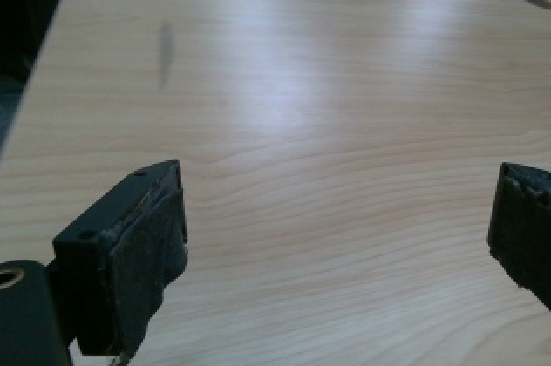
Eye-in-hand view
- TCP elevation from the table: 5 cm.
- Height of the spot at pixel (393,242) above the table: 0 cm.
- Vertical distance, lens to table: 14 cm.
